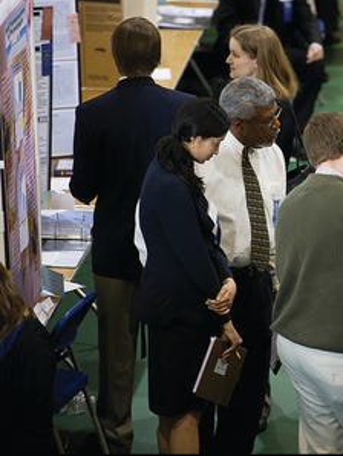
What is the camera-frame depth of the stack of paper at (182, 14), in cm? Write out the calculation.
Opposite edges: (157, 14), (212, 17)
True size across the view ≈ 36.1 cm
Size in the image = √((212 - 157)² + (17 - 14)²) = 55 px
Focal length ≈ 2980 px
Depth = focal length · true size / size in the image = 2980 · 36.1 / 55 = 1956.0 cm
